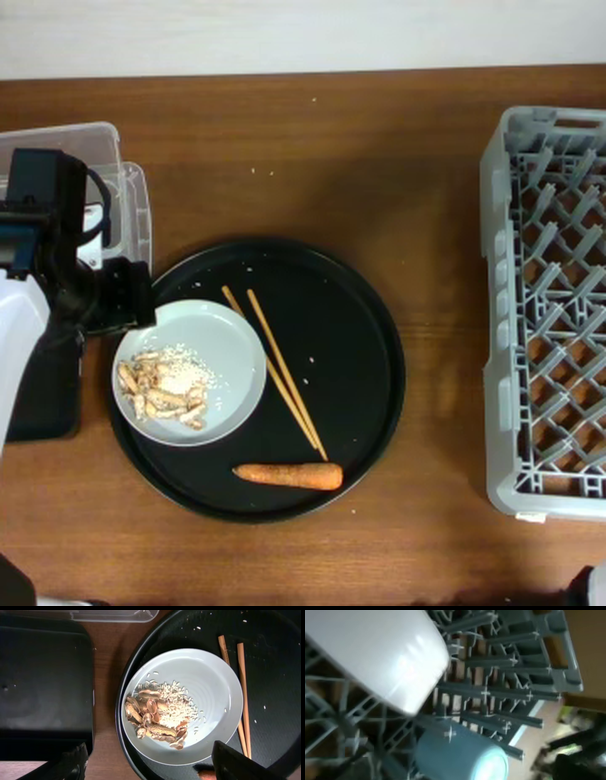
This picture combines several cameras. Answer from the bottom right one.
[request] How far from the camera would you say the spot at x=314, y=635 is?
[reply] ~8.5 centimeters
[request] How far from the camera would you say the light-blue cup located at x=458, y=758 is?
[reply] ~18.5 centimeters
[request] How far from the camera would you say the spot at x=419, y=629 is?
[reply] ~11.1 centimeters
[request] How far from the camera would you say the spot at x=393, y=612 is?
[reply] ~10.0 centimeters
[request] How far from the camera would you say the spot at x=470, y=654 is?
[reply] ~28.5 centimeters
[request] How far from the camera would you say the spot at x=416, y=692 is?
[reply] ~12.8 centimeters
